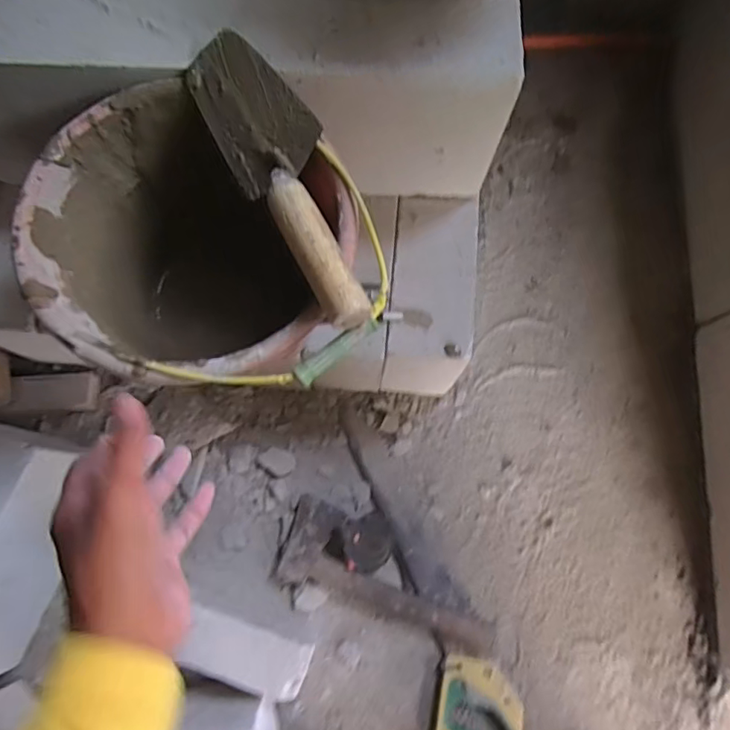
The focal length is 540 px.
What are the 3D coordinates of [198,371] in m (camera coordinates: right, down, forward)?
(-0.125, 0.005, 0.405)

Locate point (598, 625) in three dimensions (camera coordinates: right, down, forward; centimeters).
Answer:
(32.4, 36.1, 74.6)

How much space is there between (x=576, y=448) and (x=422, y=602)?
1.038ft

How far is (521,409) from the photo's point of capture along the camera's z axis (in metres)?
0.81

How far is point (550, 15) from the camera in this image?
101.0 centimetres

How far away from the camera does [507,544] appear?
770mm

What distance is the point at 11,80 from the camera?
491 mm

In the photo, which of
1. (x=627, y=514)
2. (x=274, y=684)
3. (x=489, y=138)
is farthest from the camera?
(x=627, y=514)

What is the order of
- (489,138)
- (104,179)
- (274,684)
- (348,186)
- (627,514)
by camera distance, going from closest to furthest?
1. (348,186)
2. (104,179)
3. (489,138)
4. (274,684)
5. (627,514)

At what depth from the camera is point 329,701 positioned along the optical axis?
72.4 cm

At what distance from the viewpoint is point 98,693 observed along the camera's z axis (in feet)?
0.82

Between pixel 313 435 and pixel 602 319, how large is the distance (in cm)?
49.0

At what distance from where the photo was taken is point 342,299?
1.246ft

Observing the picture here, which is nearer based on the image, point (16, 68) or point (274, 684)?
point (16, 68)

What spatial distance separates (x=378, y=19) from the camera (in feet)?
1.64

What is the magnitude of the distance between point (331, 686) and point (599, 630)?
1.231 feet

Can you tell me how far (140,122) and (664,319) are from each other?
78.2 centimetres

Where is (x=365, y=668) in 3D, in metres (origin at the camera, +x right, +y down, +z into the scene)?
(0.001, 0.411, 0.728)

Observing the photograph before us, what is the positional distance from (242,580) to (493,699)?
1.207ft

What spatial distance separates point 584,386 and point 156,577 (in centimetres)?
69.2

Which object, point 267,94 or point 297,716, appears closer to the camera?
point 267,94

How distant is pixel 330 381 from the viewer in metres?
0.80

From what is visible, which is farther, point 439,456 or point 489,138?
point 439,456
